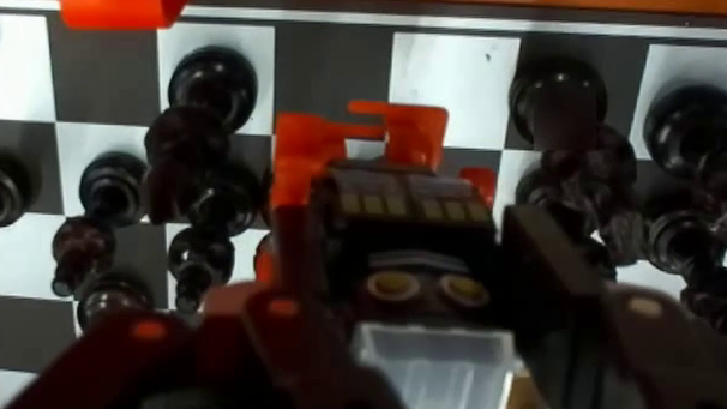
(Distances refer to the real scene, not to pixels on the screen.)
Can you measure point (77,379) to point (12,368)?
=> Just about 0.290 metres.
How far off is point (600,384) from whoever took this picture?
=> 0.134 metres from the camera.
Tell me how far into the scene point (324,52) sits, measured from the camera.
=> Point (324,52) sits about 0.291 metres away.
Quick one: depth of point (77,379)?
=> I'd say 0.104 metres.
